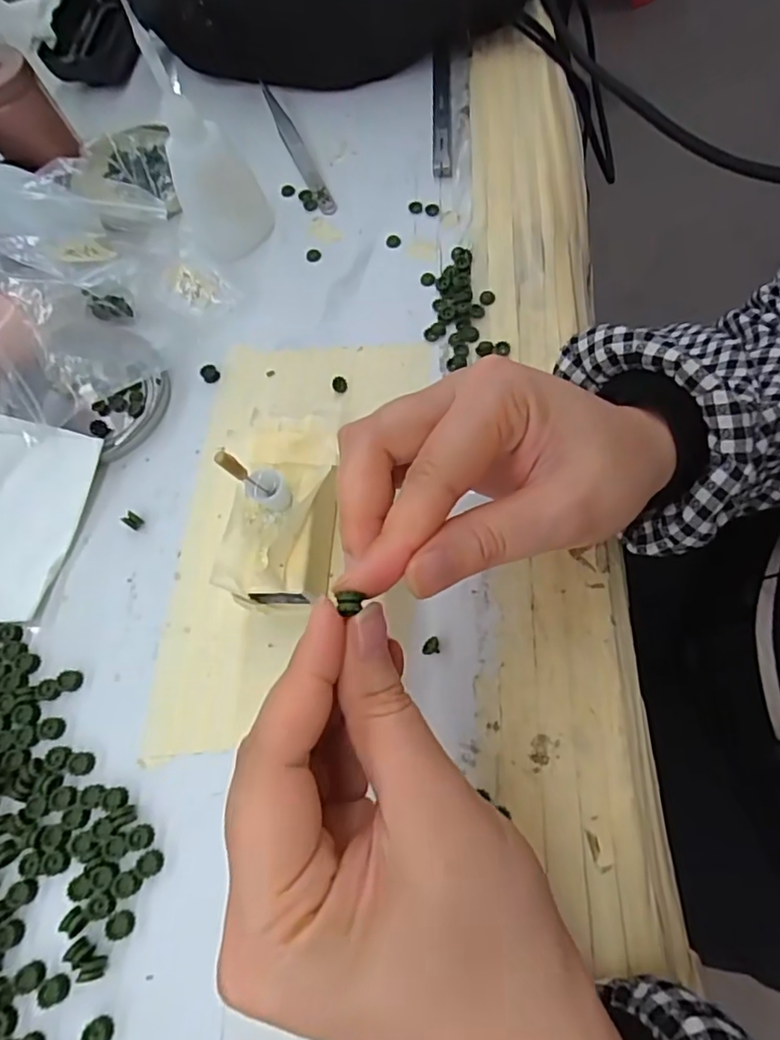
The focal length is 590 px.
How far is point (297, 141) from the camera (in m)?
0.377
